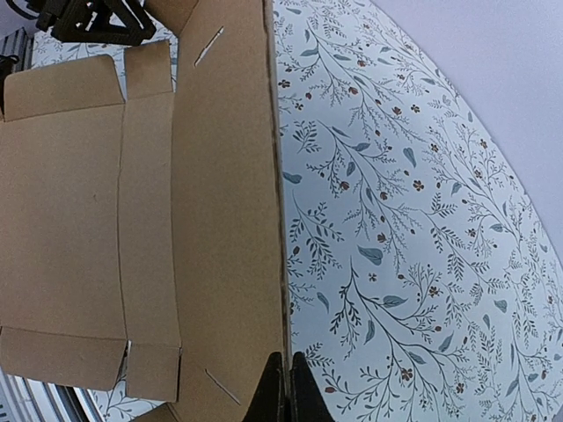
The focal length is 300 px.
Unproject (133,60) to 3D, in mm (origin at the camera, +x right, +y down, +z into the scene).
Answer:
(-155, -154, 258)

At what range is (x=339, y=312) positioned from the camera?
1.008ft

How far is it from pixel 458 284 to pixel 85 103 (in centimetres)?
50.0

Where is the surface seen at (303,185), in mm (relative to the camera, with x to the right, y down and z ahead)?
(25, -29, 354)

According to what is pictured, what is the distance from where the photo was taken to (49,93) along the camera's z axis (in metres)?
0.247

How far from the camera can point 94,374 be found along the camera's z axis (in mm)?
222

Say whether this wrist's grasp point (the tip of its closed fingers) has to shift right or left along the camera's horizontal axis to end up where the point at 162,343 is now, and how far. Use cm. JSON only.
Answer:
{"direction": "left", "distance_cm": 11.9}

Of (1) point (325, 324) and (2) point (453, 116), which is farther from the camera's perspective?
(2) point (453, 116)

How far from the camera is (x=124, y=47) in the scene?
397 millimetres

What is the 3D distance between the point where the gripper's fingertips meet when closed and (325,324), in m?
0.223

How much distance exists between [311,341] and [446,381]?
18.8 centimetres

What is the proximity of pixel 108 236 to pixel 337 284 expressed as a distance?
24.5 centimetres

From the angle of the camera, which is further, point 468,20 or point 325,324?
point 468,20

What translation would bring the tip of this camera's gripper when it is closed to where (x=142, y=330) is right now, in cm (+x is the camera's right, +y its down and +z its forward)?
(-14.0, 6.6, 16.4)

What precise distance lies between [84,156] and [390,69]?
0.479 metres

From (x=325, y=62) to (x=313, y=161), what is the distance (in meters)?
0.190

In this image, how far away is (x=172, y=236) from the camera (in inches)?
10.74

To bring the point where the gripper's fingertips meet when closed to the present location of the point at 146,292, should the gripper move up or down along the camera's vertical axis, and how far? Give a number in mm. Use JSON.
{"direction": "down", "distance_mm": 28}

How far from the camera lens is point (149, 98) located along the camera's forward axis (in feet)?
0.916

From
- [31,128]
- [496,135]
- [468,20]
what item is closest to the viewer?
[31,128]

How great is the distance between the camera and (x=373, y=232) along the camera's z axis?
1.134ft

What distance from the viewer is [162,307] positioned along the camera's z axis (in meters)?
0.264

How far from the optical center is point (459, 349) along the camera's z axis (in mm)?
308

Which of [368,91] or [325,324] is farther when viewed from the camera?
[368,91]

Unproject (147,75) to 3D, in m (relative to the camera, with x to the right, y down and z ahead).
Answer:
(-0.141, -0.139, 0.269)

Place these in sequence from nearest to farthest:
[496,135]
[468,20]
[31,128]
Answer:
[31,128] < [468,20] < [496,135]

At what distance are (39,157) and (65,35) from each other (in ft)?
0.472
